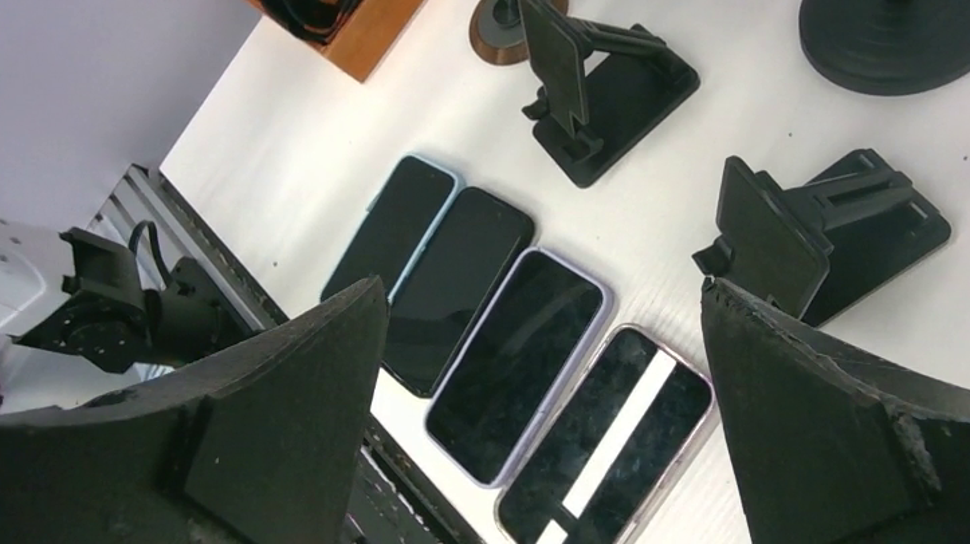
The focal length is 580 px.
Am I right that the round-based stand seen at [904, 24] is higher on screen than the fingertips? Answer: yes
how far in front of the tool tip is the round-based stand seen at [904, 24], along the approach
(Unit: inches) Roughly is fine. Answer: 9 in
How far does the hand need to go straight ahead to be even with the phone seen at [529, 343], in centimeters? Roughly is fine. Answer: 10 cm
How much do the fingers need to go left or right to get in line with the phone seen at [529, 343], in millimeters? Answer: 11 mm left
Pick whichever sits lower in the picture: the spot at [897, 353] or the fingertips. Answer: the spot at [897, 353]
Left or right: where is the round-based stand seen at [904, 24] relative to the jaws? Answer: right
